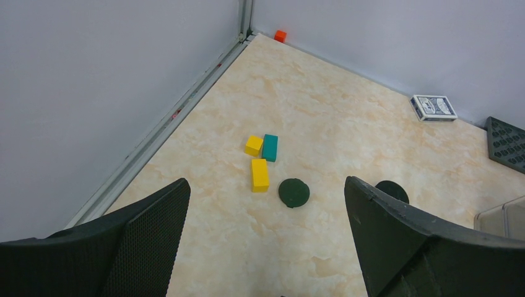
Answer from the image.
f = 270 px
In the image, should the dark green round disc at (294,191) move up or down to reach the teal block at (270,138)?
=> Up.
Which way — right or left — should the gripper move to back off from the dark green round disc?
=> Left.
